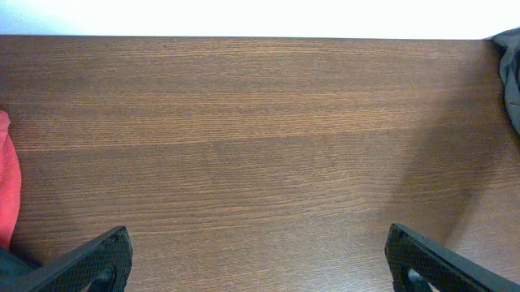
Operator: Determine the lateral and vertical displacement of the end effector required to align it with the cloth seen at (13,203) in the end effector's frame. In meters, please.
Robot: Move 0.251 meters left and 0.097 meters down.
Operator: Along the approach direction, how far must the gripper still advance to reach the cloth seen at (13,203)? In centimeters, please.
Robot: Approximately 14.2 centimeters.
